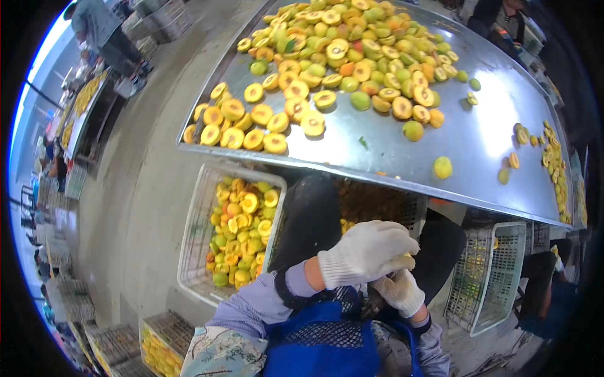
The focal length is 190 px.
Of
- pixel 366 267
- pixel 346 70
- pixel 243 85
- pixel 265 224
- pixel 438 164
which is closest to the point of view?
pixel 366 267

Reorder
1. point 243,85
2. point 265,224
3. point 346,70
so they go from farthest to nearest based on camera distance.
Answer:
point 265,224, point 243,85, point 346,70

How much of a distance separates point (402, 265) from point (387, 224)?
0.07m

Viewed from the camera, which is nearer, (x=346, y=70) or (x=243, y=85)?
(x=346, y=70)

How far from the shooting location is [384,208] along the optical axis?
2.399 feet

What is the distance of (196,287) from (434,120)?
3.353ft

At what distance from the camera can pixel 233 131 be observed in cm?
49.4

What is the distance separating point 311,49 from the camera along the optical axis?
0.51m

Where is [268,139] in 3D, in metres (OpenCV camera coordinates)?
(-0.092, -0.105, 0.477)

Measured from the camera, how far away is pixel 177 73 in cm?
120.3

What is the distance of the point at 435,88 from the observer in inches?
19.20

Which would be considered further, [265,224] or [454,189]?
[265,224]

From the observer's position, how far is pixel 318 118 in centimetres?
48.1

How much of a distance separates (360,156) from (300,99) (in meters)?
0.22

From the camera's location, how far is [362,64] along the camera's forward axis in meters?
0.50

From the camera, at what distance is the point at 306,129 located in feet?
1.59

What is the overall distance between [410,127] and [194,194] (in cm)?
75.4

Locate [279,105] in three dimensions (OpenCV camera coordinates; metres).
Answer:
(-0.078, -0.226, 0.547)

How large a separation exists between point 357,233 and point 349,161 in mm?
268

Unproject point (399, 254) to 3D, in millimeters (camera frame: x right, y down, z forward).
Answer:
(126, 98, 222)

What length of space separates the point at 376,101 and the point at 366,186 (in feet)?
1.18

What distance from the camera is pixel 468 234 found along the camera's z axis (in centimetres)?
63.5
